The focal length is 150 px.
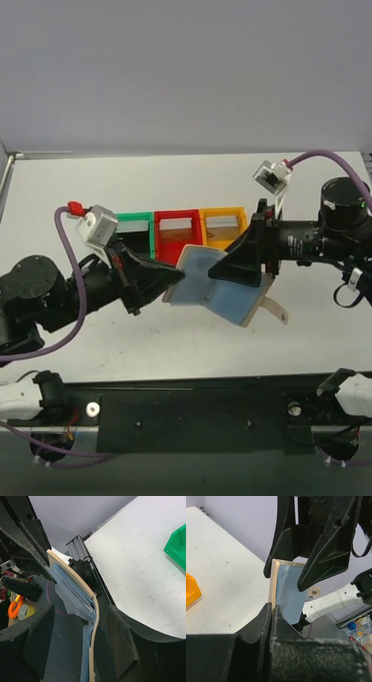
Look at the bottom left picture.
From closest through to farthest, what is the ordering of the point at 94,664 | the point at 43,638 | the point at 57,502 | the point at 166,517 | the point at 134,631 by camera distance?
1. the point at 134,631
2. the point at 43,638
3. the point at 94,664
4. the point at 166,517
5. the point at 57,502

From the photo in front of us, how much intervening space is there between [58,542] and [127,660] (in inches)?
32.46

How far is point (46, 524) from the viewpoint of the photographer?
0.722m

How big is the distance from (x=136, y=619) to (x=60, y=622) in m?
0.338

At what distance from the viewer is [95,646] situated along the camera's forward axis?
55.7 cm

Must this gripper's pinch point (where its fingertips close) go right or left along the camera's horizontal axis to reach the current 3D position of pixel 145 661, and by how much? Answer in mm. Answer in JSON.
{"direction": "right", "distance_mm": 34}

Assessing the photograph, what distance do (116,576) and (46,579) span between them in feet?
1.376

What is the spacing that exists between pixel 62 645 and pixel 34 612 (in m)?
0.271

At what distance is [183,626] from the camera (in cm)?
44.4

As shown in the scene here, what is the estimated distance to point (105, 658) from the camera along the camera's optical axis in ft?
1.719

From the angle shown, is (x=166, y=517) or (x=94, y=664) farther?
(x=166, y=517)

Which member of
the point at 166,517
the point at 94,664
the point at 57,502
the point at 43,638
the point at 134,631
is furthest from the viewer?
the point at 57,502

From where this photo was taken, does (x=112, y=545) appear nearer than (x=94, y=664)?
No

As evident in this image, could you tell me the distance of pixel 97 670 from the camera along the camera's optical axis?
52.3 centimetres

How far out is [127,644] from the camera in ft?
0.279

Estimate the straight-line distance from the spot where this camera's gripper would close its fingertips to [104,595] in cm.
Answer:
46.8

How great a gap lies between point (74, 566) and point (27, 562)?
355 mm

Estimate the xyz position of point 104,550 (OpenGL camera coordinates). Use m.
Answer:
(0.053, 0.172, -0.693)

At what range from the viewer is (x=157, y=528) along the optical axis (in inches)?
23.26

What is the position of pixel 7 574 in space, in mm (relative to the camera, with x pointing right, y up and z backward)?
(-555, 92, -948)

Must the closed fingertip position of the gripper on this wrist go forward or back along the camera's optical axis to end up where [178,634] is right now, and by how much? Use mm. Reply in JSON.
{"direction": "forward", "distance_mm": 295}

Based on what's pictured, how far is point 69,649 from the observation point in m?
0.611

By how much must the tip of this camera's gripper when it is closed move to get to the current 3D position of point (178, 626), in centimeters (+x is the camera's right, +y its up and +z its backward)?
(25.6, -8.8, -30.1)

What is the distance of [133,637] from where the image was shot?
3.00 inches

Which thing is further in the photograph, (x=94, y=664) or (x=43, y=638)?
(x=94, y=664)

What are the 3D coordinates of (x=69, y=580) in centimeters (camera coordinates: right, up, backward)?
(-2.1, 0.8, -13.6)

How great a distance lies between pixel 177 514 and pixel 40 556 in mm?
592
